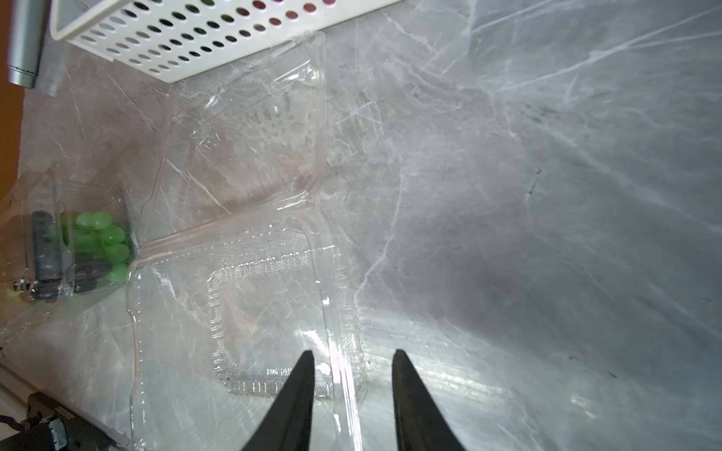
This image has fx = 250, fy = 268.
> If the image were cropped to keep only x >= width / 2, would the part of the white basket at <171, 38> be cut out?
yes
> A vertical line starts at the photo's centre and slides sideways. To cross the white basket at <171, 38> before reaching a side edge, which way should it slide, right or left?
left
